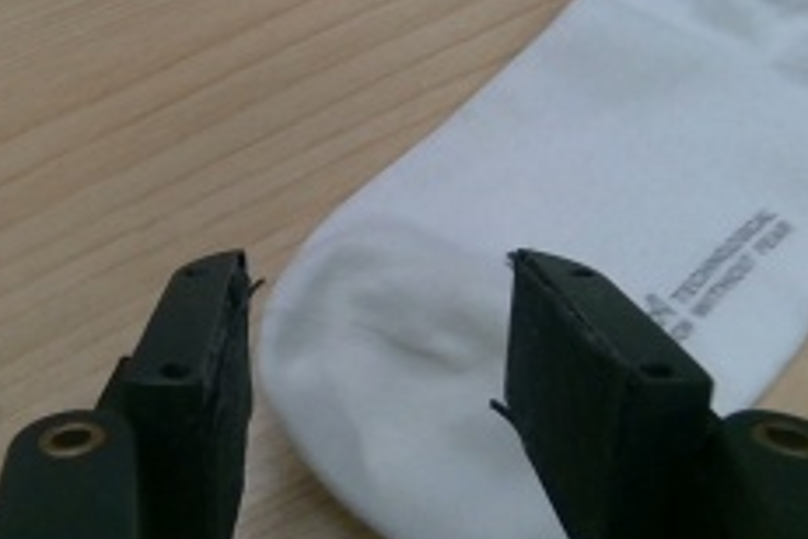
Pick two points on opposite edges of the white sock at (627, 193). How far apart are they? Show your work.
Physical size: about 8.4 cm
Edge pixels: (511, 66), (783, 363)
Size in the image = sqrt((783 - 511)^2 + (363 - 66)^2) = 403 px
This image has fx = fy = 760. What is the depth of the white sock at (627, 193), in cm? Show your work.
Depth = focal length * physical size / size in the image = 760 * 8.4 / 403 = 15.8 cm
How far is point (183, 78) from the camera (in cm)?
17.9
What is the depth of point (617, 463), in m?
0.066
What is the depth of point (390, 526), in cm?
13.0
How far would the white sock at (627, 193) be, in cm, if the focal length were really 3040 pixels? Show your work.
Depth = focal length * physical size / size in the image = 3040 * 8.4 / 403 = 63.4 cm
